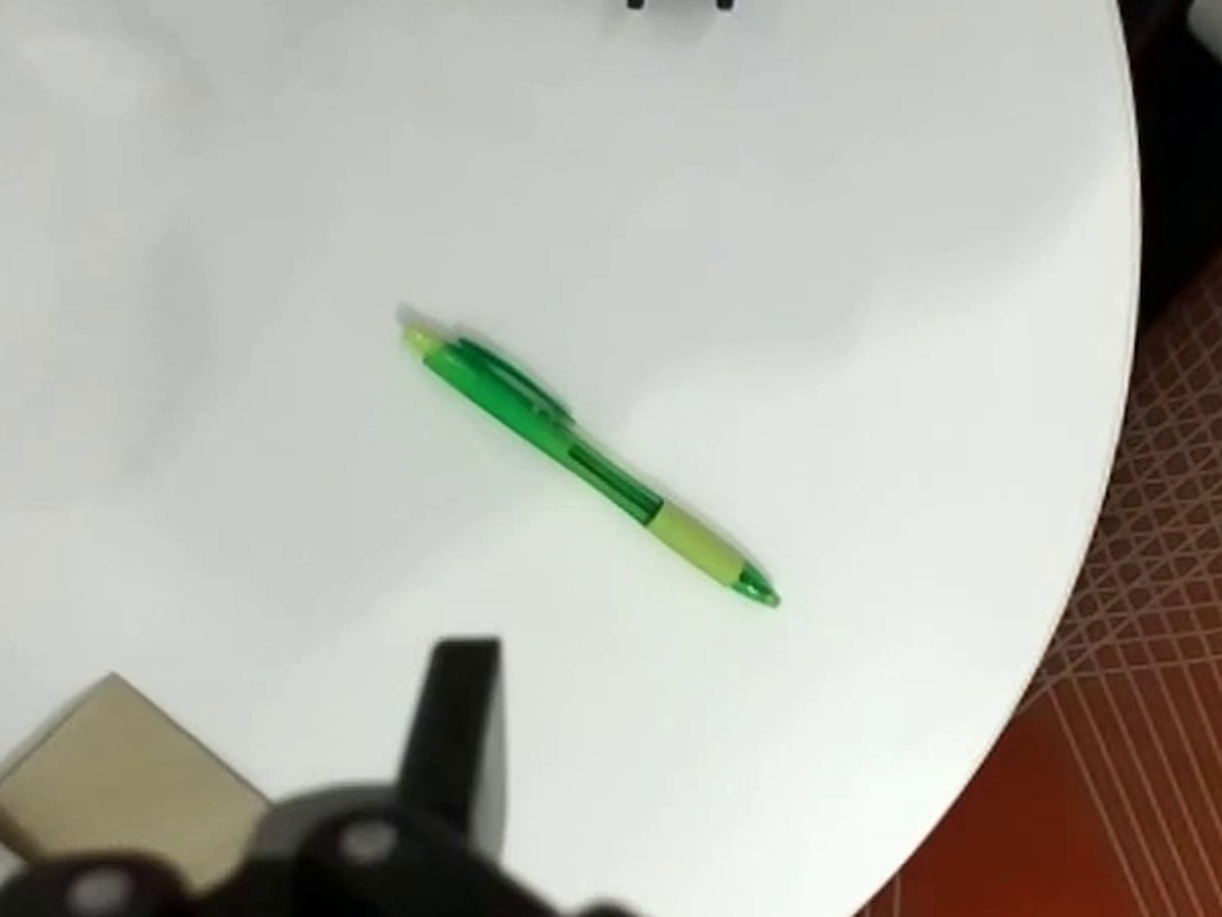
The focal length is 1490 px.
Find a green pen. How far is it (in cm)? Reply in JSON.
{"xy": [459, 361], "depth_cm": 42.3}
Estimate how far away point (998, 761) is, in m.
0.806
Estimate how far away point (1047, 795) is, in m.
0.808
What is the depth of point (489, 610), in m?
0.459
